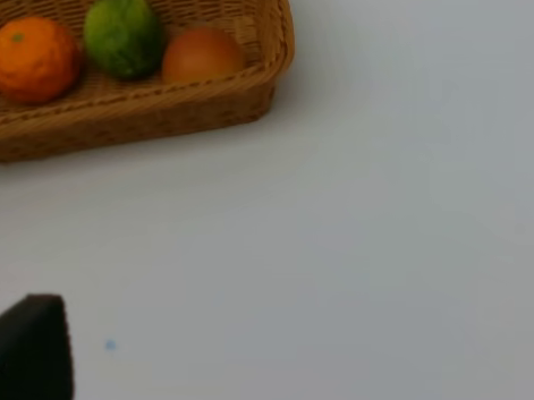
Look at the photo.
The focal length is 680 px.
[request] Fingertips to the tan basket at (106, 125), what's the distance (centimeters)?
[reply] 42.9cm.
